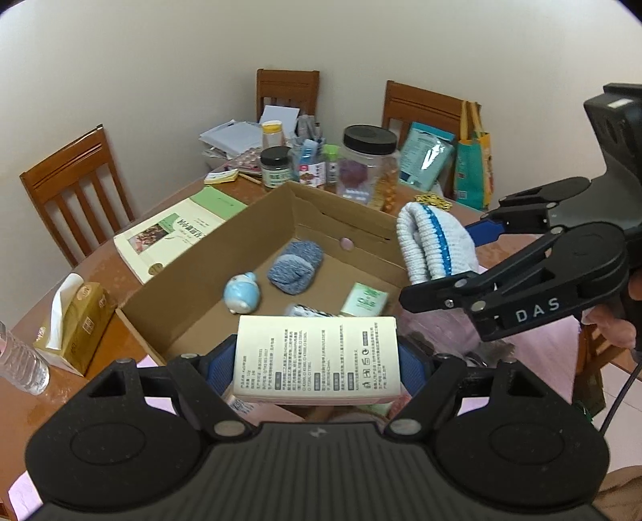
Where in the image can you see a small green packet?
(365, 299)

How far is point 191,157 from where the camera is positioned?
1268mm

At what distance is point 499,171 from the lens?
0.955 metres

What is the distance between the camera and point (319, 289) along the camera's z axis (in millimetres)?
406

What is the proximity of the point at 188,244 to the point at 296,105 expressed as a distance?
1110mm

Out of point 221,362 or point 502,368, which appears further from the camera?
point 221,362

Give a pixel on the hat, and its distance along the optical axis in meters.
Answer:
[433, 249], 0.166 meters

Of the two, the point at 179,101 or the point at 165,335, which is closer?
the point at 165,335

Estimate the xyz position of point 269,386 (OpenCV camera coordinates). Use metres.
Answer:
(-0.021, 0.050, 0.120)

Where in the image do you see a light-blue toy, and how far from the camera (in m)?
(241,297), 0.350 m

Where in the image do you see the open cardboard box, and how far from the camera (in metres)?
[193,273], 0.330 metres

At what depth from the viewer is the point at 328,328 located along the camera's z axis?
13.7 centimetres

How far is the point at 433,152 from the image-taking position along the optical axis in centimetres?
94.1

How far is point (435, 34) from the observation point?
0.762m

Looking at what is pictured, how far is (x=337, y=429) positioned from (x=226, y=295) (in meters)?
0.317

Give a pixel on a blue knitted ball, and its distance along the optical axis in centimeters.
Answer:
[295, 267], 38.0 centimeters

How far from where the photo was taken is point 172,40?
86.8 cm

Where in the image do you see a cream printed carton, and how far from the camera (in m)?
(317, 359), 0.128 m

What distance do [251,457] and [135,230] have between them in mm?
538

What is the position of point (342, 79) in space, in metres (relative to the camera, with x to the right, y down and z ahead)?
(0.107, -0.823, 1.099)

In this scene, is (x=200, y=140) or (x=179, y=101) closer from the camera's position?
(x=179, y=101)

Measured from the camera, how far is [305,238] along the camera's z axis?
1.527 ft

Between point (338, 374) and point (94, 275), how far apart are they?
52.3cm
